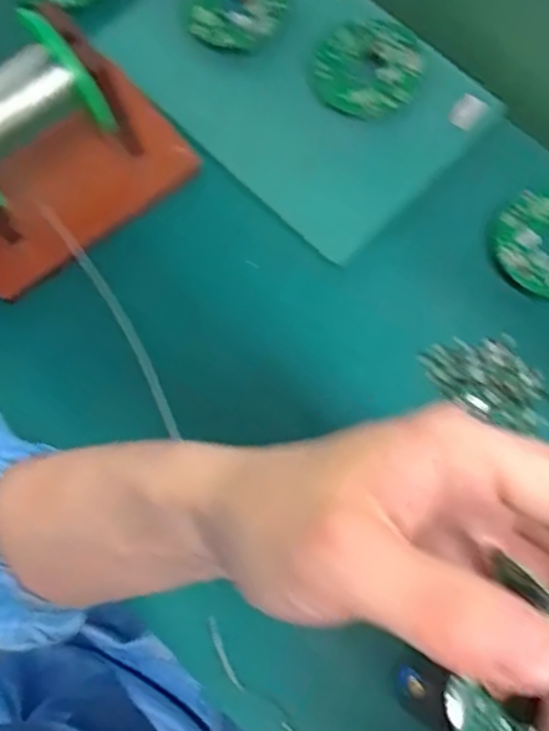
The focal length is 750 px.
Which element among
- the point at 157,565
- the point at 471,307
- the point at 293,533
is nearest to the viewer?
the point at 293,533

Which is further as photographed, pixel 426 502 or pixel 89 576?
pixel 89 576

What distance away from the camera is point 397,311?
1.409 ft

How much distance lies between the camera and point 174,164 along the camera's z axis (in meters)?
0.459

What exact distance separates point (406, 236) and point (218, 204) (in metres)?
0.110

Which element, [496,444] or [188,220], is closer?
[496,444]

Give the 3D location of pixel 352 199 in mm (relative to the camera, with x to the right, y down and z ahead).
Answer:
(46, -97, 432)

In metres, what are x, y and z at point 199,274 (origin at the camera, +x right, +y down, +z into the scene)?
(-0.042, -0.052, 0.430)

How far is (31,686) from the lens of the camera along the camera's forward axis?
20.48 inches

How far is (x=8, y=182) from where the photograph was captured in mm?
417

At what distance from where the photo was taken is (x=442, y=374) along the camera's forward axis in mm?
405

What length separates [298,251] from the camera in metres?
0.430

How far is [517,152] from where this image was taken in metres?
0.435

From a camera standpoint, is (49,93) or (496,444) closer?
(496,444)

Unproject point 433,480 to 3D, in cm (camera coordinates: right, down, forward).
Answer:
(4.2, 3.1, 19.6)

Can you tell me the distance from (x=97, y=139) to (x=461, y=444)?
0.318 metres

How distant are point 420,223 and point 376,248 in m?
0.030

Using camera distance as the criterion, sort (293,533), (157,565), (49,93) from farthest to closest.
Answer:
(49,93)
(157,565)
(293,533)

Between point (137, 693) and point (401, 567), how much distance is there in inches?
15.60

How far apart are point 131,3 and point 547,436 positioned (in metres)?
0.366

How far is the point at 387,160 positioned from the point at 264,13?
4.85 inches

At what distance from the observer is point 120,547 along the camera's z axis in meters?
0.246

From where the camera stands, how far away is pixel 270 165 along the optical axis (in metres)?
0.431
